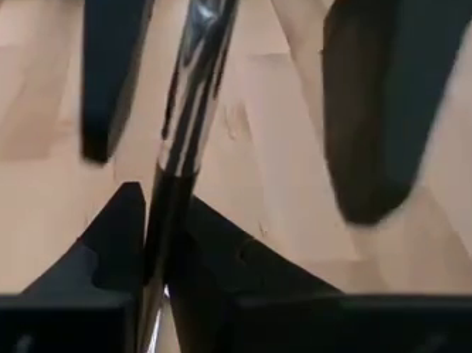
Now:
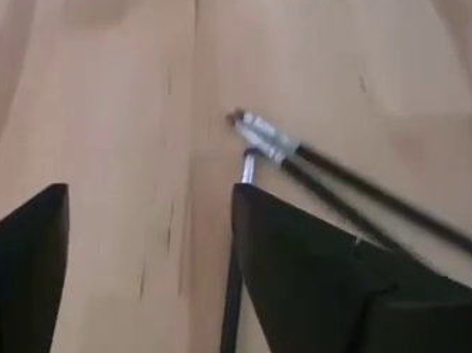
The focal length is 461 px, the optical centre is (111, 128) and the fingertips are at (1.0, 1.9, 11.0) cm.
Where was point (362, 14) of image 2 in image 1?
[263, 161]
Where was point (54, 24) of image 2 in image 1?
out of view
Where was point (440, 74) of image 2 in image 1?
[328, 222]
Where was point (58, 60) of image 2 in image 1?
out of view
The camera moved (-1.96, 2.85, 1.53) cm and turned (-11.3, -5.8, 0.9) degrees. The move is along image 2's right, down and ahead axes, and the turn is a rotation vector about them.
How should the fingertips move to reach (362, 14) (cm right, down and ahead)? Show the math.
Same point in image 1: (263, 161)
Lens distortion: small
With the camera's turn undone = (263, 161) rotated by (11.3, 5.8, -0.9) degrees = (318, 66)
Disparity in y = 66 - 14 = 52 px
Pixels from centre = 66 - 128 = -62 px
Depth = (focal length · move down - pixels from centre · move ahead) / disparity = (461 · 2.85 - (-62) · 1.53) / 52 = (1313.85 - (-94.86)) / 52 = 1408.71 / 52 = 27.1 cm
Right of the camera ≈ 14.9 cm
Down from the camera ≈ -6.7 cm
Offset = (right, down, depth) - fingertips = (14.9, -6.7, 27.1) - (1.0, 1.9, 11.0) = (13.9, -8.6, 16.1) cm
Between the fingers? no
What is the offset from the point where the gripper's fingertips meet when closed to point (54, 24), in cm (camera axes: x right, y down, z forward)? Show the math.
Same point in image 1: out of view, so can't triangulate
Depth by eye ≈ 32.3 cm
Right of the camera = (x - centre x) · depth / focal length = (54 - 111) · 32.3 / 461 = -4.0 cm
Down from the camera = (y - centre y) · depth / focal length = (24 - 128) · 32.3 / 461 = -7.3 cm
Offset = (right, down, depth) - fingertips = (-4.0, -7.3, 32.3) - (1.0, 1.9, 11.0) = (-5.0, -9.2, 21.3) cm
Between the fingers? no
